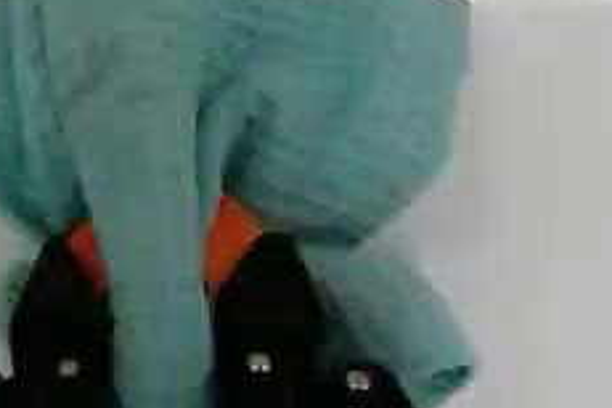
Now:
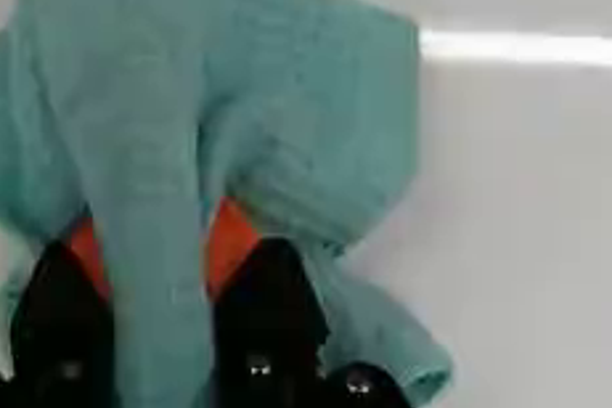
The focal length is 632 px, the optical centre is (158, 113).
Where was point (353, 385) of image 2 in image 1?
on the gripper
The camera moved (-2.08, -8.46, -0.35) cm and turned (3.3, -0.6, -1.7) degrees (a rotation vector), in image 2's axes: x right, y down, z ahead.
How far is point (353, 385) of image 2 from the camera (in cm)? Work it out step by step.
In image 1: it moves with the camera, so can't triangulate
Estimated depth ≈ 12.2 cm
